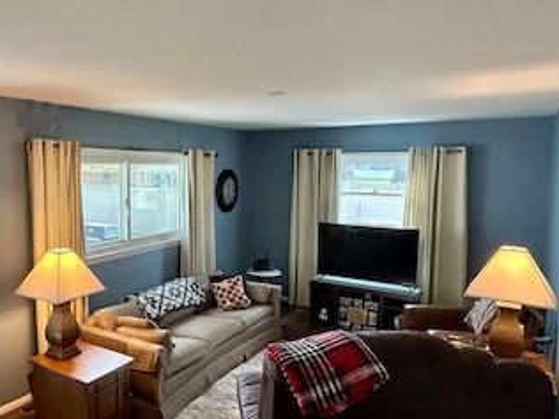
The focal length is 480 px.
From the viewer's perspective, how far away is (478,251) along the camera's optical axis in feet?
18.9

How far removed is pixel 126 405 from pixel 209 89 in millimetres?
2251

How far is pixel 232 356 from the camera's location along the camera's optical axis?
445 centimetres

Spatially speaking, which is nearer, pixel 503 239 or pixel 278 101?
pixel 278 101

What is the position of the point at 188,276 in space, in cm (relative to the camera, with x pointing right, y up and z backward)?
(-103, -74, -518)

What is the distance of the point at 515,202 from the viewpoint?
18.4ft

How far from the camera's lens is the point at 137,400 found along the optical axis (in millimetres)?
3368

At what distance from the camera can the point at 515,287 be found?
126 inches

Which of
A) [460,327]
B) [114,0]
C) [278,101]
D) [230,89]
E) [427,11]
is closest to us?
[114,0]

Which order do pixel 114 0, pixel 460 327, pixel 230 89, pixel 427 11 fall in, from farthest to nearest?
pixel 460 327 → pixel 230 89 → pixel 427 11 → pixel 114 0

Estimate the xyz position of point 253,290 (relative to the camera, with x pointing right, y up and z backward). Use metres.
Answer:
(-0.32, -0.89, -5.28)

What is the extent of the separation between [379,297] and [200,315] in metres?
2.04

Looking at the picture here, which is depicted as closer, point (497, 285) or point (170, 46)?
point (170, 46)

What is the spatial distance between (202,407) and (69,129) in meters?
2.49

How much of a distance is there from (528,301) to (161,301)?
9.06 feet

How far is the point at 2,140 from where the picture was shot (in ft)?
10.3

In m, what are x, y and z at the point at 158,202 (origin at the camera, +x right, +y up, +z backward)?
(-1.34, 0.08, -5.05)

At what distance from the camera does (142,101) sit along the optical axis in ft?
11.8

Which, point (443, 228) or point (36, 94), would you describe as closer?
point (36, 94)

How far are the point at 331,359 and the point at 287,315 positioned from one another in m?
4.44

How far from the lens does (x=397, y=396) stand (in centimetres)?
183

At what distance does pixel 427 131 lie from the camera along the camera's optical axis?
586 cm

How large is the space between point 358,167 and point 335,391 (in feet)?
15.2
